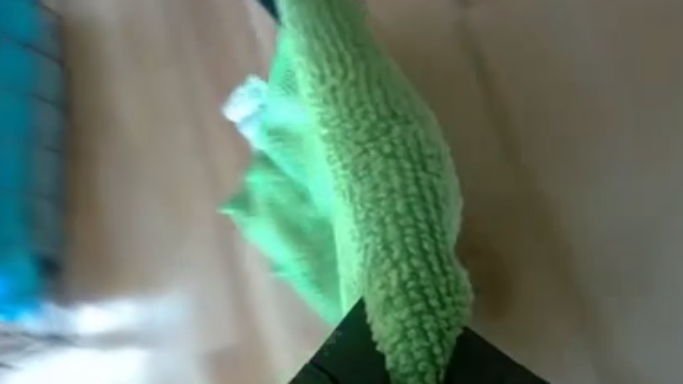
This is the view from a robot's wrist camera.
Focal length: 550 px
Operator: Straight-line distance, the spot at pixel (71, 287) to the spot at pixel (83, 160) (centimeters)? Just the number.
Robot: 7.6
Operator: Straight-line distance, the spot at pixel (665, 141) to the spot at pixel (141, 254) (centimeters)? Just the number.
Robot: 25.0
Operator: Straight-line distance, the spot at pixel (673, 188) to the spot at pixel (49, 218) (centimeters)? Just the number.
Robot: 32.0
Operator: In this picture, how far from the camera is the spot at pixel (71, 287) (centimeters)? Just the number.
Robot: 32.2
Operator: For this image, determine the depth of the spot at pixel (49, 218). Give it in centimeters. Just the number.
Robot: 32.5
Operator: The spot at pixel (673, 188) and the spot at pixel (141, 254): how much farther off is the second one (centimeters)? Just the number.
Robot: 11.9
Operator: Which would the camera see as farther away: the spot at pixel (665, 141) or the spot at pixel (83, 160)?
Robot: spot at pixel (83, 160)
